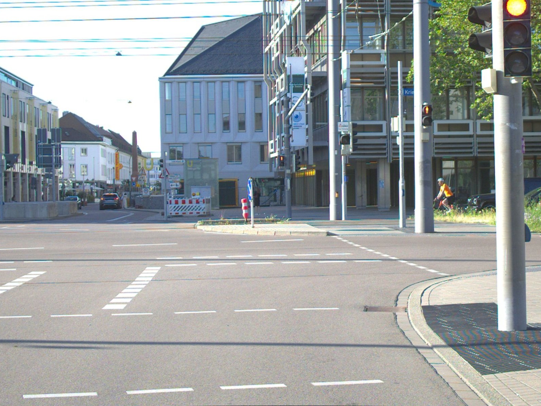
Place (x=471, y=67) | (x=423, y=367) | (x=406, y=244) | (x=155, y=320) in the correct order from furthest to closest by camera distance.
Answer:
1. (x=471, y=67)
2. (x=406, y=244)
3. (x=155, y=320)
4. (x=423, y=367)

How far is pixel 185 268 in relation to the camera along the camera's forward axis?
19783 millimetres

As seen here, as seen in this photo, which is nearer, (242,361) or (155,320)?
(242,361)

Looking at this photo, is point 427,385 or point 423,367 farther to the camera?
point 423,367

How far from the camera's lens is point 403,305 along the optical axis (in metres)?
14.1

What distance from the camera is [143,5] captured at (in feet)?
112

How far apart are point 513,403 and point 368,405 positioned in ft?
3.35

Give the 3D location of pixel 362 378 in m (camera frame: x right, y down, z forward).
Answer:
(0.70, 1.33, 8.89)

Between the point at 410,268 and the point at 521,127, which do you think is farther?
the point at 521,127

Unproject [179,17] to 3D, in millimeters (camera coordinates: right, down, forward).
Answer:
(-2900, -5880, 37072)

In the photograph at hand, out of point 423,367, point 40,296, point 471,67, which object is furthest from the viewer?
point 471,67

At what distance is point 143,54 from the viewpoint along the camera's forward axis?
121 feet

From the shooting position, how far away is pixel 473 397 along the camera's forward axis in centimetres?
820

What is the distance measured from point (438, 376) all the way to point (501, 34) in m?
52.1

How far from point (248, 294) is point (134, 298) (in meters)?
1.56

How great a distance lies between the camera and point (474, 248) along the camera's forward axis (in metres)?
24.5

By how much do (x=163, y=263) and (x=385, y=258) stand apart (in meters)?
4.23

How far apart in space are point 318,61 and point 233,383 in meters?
59.0

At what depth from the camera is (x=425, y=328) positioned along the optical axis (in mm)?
11872

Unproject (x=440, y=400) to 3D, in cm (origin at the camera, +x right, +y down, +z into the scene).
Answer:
(119, 138, 813)

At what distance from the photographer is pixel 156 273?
19.0 meters

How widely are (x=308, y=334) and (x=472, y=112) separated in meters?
57.6

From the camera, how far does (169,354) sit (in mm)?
10170
